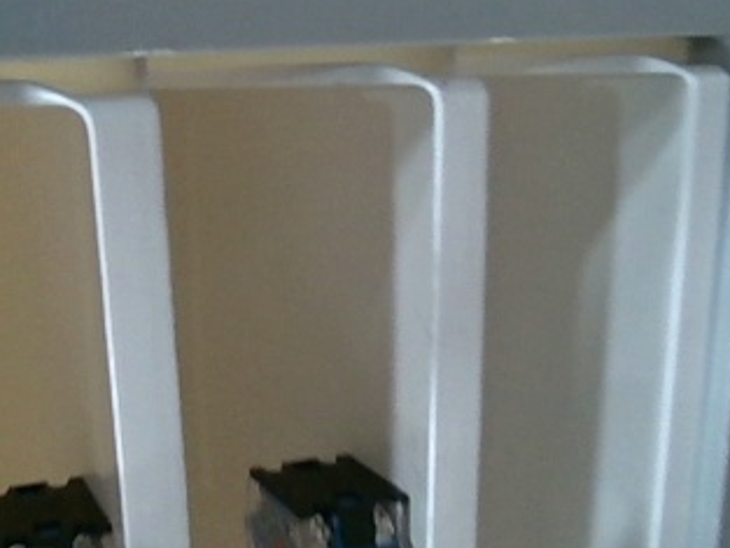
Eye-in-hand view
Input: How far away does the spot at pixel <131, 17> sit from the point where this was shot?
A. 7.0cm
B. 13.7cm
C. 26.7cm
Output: B. 13.7cm
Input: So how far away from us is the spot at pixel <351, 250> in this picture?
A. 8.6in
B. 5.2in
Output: A. 8.6in
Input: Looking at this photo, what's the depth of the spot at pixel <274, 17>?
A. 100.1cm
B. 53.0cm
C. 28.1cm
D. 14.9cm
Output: D. 14.9cm
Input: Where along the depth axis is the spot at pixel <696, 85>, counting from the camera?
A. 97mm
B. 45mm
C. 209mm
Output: C. 209mm
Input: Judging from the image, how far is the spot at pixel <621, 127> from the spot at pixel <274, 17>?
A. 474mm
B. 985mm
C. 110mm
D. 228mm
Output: C. 110mm
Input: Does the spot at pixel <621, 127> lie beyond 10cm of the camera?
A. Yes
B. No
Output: A. Yes
